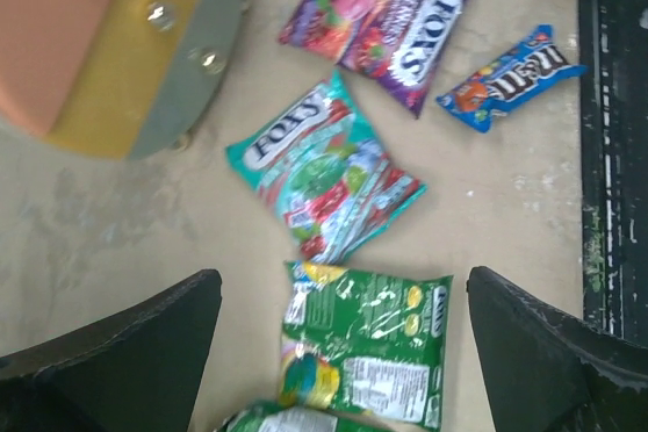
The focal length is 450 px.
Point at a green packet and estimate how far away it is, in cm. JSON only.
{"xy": [364, 332], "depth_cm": 38.5}
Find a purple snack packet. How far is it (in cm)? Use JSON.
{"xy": [379, 13], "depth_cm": 40.5}
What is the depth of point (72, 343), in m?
0.086
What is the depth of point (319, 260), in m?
0.401
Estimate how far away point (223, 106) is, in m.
0.456
